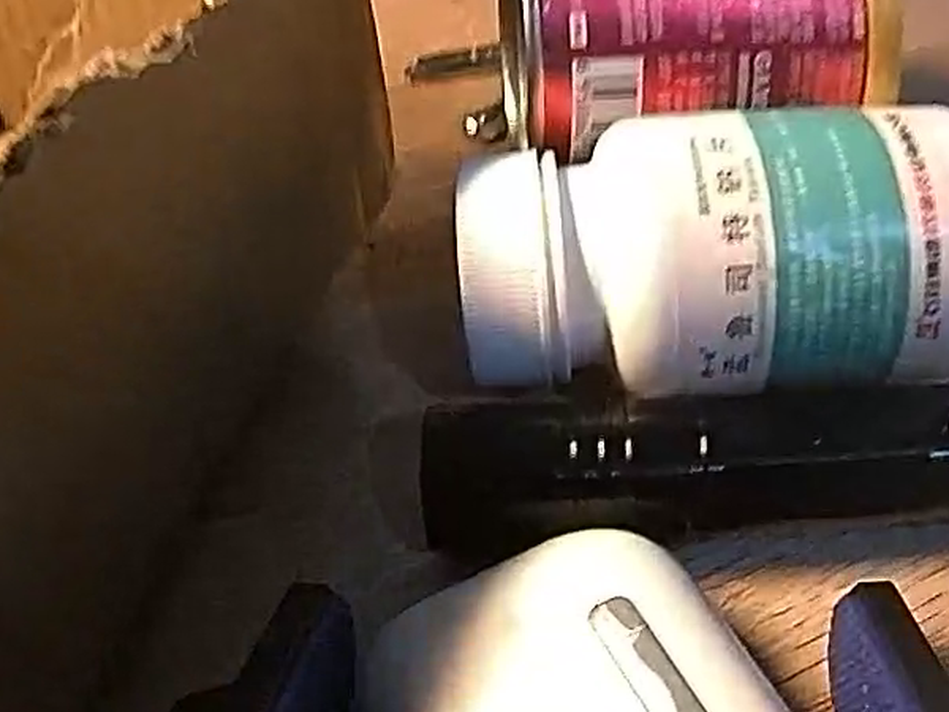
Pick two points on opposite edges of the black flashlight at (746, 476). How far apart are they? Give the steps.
True size ≈ 1.8 cm
Edges: (741, 397), (750, 526)
Size in pixels = sqrt((750 - 741)^2 + (526 - 397)^2) = 129 px
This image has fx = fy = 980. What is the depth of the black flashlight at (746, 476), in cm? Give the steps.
Distance from the camera = focal length * true size / size in pixels = 980 * 1.8 / 129 = 13.7 cm
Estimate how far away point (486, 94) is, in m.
0.209
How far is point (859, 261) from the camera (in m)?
0.126
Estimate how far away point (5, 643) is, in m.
0.091
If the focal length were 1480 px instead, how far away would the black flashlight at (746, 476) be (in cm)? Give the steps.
Distance from the camera = focal length * true size / size in pixels = 1480 * 1.8 / 129 = 20.7 cm
